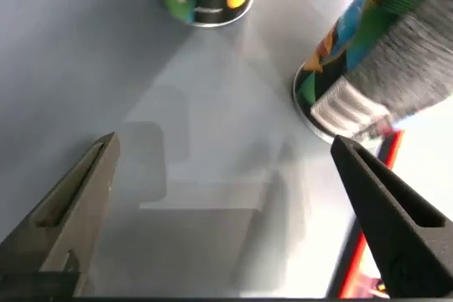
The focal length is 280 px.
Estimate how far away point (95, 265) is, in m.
0.131
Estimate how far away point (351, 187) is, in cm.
11.2
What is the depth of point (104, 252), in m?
0.133
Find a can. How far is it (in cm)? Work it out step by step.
Pixel: (202, 13)
Edge pixels: (170, 13), (244, 13)
Span in pixels = 244 - 170 = 74 px
Real span ≈ 4.9 cm
Depth = focal length × real span / span in pixels = 280 × 4.9 / 74 = 18.5 cm
